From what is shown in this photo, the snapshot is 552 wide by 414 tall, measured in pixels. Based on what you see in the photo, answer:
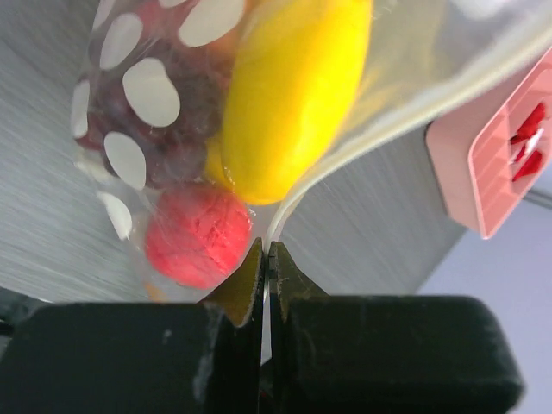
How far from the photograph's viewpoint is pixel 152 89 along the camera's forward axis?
0.520 feet

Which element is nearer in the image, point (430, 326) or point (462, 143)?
point (430, 326)

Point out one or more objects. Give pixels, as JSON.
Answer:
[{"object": "red fruit", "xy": [198, 246]}]

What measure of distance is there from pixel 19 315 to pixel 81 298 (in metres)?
0.051

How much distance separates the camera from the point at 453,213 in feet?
2.205

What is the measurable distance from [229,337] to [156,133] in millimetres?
146

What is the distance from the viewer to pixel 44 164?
26.0 cm

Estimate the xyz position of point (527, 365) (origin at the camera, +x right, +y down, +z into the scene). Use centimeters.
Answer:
(49.6, 31.0, 66.4)

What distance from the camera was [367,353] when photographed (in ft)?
0.103

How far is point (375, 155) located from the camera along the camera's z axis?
0.488m

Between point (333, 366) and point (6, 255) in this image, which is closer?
point (333, 366)

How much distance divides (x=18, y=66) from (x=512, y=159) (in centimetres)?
72.8

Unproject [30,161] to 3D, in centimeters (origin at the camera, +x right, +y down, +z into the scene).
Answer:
(-18.7, -3.6, 25.4)

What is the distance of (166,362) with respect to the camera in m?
0.030

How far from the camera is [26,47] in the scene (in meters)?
0.226

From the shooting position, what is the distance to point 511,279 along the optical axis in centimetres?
75.4

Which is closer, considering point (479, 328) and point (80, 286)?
point (479, 328)

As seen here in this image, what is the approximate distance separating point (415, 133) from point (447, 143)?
48 mm
